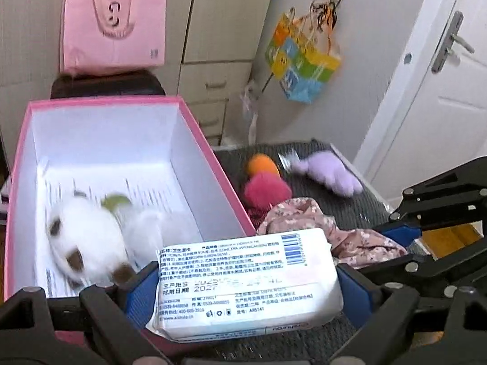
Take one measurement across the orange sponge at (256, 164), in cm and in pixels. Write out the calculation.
True size ≈ 4.2 cm
Endpoints: (246, 165), (275, 164)
Size in the image = √((275 - 246)² + (165 - 164)²) = 29 px
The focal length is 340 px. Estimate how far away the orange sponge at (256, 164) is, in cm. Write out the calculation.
Depth = focal length × true size / size in the image = 340 × 4.2 / 29 = 49.2 cm
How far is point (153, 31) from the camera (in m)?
0.916
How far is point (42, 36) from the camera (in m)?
0.822
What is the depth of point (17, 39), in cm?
77.6
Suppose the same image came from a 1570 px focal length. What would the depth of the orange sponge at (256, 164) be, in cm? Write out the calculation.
Depth = focal length × true size / size in the image = 1570 × 4.2 / 29 = 227.4 cm
